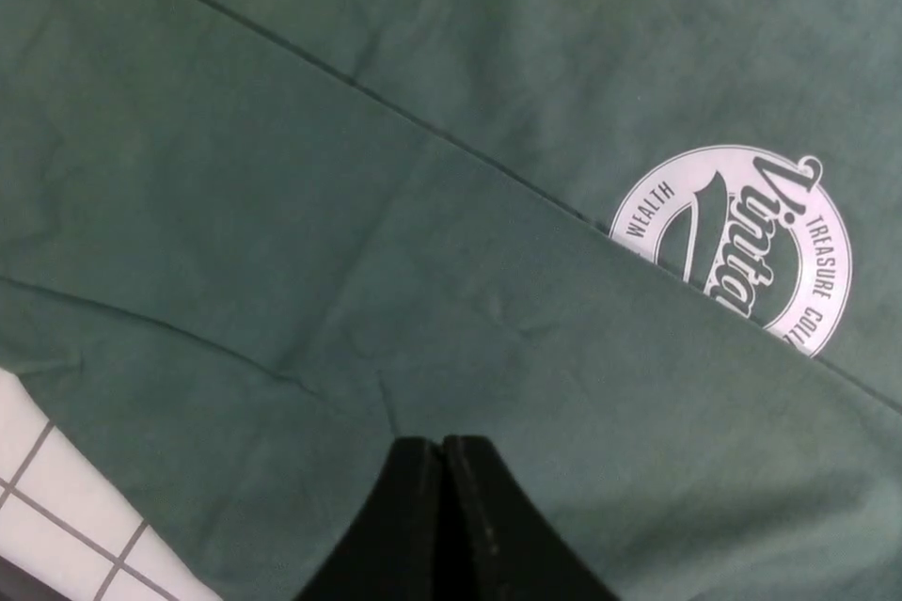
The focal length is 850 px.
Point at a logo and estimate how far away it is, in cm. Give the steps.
Location: (727, 216)
Edges: (658, 166), (850, 278)
Apparent span = sqrt((850 - 658)^2 + (278 - 166)^2) = 222 px
True span: about 7.5 cm
Distance = focal length * true span / apparent span = 850 * 7.5 / 222 = 28.7 cm
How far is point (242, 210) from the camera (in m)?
0.30
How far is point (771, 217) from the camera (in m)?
0.29
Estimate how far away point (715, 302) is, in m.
0.29
